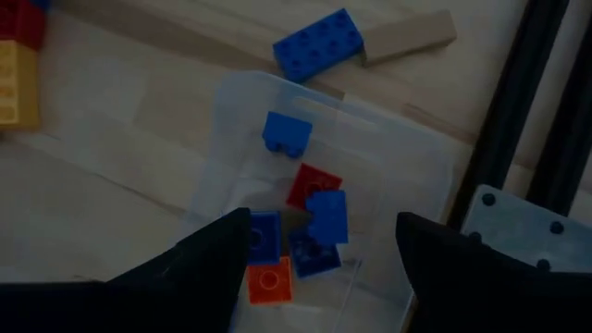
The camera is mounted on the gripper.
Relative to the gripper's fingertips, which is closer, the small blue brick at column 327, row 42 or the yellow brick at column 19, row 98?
small blue brick
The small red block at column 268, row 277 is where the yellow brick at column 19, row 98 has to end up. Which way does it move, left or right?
right
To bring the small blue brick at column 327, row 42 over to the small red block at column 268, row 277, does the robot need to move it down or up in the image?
down
